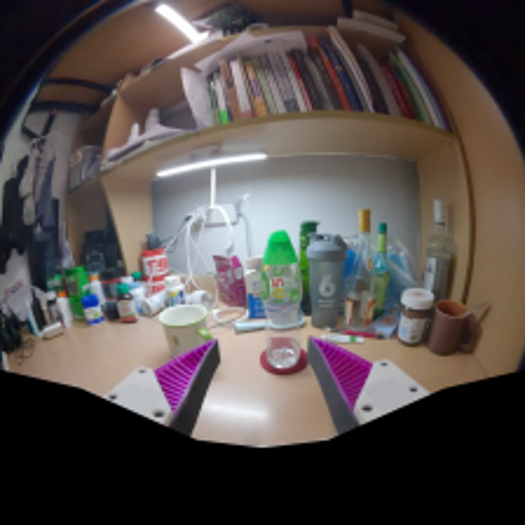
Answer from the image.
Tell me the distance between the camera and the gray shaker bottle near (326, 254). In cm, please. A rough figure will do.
42 cm
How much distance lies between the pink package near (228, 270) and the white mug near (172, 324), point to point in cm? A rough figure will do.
28 cm
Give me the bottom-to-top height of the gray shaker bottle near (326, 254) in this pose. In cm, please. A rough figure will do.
21 cm
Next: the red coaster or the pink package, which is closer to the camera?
the red coaster
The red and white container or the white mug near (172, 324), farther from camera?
the red and white container
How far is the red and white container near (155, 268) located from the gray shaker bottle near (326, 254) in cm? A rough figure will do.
55 cm
